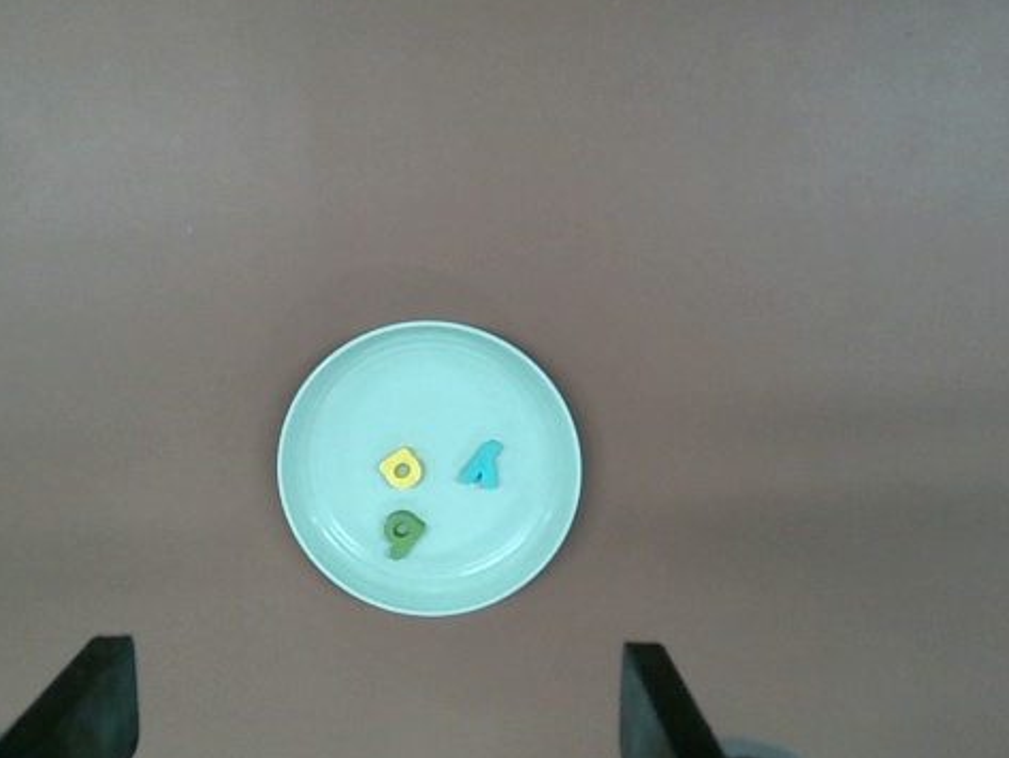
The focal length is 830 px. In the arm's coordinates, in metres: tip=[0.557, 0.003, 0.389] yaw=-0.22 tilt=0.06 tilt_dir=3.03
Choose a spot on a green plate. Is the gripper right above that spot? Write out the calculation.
Green plate: pixel (340, 421)
Going straight down, the gripper lands at: (453, 378)
Offset right in the image ≈ -0.076 m
Offset up in the image ≈ -0.029 m
Image right, in the arm's axes = (cos(yaw), sin(yaw)) = (cos(-0.22), sin(-0.22)) = (0.976, -0.218)
Image up, in the arm's axes = (-sin(yaw), cos(yaw)) = (0.218, 0.976)
Move = offset right * image right + offset up * image up = -0.076 * (0.976, -0.218) + (-0.029) * (0.218, 0.976) = (-0.080, -0.012) m
Target = tip + move = (0.557, 0.003) + (-0.080, -0.012) = (0.477, -0.009) m
Length of the move = sqrt((-0.080)^2 + (-0.012)^2) = 0.081 m
Lined up (within 0.02 m)? 0.081 >= 0.02, so no
